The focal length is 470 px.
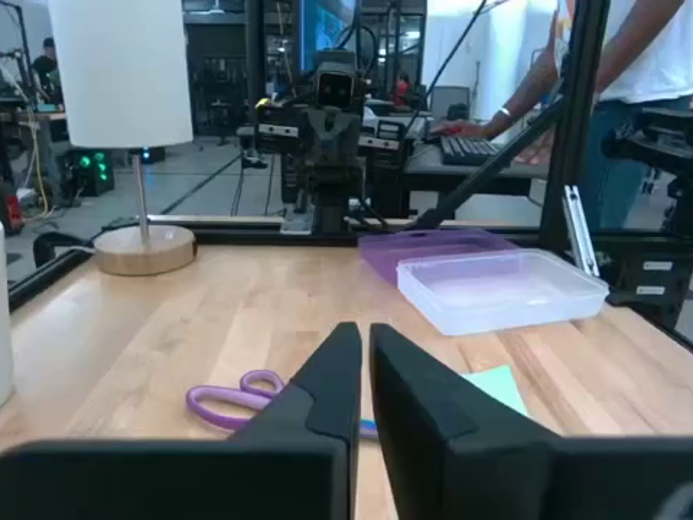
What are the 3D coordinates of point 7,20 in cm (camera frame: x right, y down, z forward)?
(-302.7, -213.6, 399.9)

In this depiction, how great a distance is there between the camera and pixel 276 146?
589mm

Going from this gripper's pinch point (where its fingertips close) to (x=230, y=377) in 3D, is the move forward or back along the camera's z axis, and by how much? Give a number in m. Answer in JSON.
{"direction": "forward", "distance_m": 0.298}

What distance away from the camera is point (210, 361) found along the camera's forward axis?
429 mm

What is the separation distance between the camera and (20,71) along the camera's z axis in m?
3.897

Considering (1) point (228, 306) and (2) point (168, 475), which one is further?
(1) point (228, 306)

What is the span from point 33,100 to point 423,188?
159.23 inches

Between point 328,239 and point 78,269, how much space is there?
36.8 centimetres

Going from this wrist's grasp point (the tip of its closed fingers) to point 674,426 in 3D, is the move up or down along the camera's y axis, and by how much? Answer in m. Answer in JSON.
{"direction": "down", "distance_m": 0.107}

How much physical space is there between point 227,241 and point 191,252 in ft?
0.296

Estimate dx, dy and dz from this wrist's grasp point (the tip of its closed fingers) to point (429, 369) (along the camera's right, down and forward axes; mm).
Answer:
(10, -1, -29)

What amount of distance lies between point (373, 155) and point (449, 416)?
55.3 centimetres

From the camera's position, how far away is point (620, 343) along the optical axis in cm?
48.3

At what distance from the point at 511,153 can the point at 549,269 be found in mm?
223

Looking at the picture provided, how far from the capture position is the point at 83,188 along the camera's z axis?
4.495 metres

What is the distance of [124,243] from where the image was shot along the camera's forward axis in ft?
2.136

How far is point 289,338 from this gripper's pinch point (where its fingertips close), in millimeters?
374

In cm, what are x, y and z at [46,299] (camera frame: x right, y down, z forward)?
(-36.2, 4.8, 54.2)

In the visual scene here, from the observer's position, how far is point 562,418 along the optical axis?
0.369 meters

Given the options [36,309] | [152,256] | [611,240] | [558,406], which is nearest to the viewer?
[558,406]

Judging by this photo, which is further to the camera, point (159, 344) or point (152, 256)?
point (152, 256)

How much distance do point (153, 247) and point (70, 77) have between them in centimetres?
23.2

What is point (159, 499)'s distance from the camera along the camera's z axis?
3.6 cm

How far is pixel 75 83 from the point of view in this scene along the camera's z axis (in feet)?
1.773

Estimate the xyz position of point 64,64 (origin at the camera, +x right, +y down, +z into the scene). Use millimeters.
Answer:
(-337, -234, 538)

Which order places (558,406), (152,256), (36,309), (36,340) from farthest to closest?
(152,256)
(36,309)
(36,340)
(558,406)
